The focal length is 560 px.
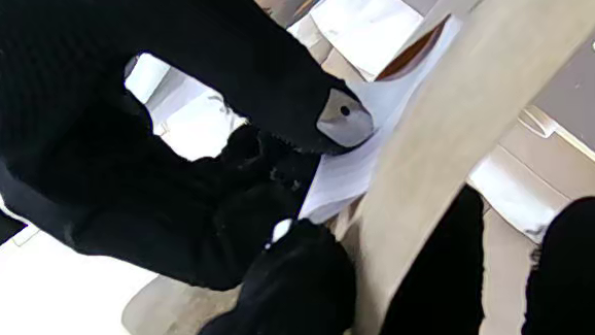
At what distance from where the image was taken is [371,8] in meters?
1.12

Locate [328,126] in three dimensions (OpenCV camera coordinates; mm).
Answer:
(9, -10, 147)

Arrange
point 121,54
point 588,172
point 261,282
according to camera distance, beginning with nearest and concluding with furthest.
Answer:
point 261,282
point 121,54
point 588,172

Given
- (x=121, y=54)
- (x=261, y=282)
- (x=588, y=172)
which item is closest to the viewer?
(x=261, y=282)

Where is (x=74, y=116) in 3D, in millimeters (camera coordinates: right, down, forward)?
(-52, -11, 150)

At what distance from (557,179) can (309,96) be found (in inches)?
24.88

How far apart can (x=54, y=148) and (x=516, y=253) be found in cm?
61.3

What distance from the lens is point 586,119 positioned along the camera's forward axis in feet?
1.85

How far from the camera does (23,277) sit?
1.16 metres

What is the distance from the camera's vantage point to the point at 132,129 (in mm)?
174

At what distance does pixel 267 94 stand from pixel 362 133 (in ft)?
0.09

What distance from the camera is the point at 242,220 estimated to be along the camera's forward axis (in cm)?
15.7

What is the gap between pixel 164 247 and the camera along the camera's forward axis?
5.92 inches

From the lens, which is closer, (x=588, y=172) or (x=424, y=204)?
(x=424, y=204)

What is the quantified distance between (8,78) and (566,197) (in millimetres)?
661

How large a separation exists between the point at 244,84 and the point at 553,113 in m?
0.60

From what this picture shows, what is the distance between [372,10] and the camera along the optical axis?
1.12m

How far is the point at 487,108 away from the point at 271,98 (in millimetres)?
58

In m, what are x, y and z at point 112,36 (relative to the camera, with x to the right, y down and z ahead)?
(-0.040, -0.028, 0.140)

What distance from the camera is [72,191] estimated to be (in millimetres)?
150

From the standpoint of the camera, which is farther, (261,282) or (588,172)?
(588,172)

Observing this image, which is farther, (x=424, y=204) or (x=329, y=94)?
(x=329, y=94)

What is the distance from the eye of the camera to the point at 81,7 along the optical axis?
5.46 inches
